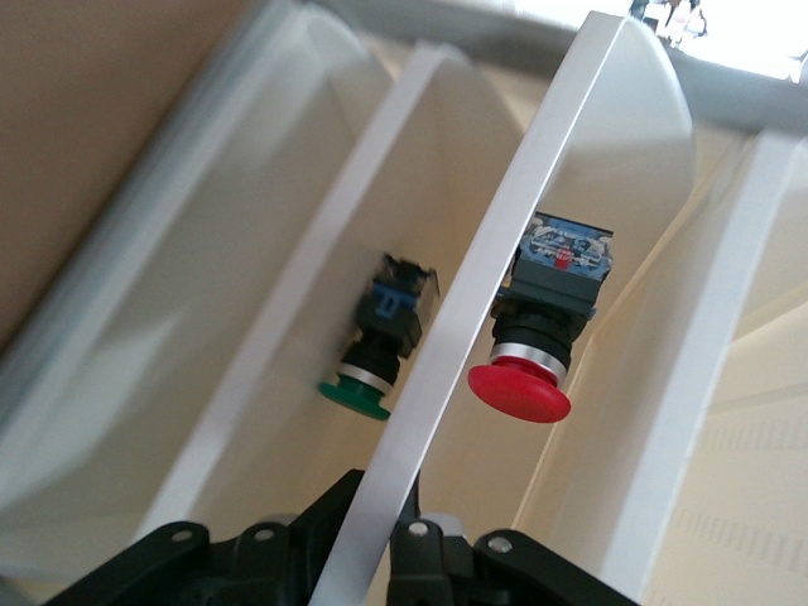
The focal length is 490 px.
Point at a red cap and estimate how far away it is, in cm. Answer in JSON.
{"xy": [514, 385], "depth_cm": 17.6}
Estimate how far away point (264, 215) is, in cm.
24.7
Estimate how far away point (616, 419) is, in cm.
18.0
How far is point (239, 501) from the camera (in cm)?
20.1
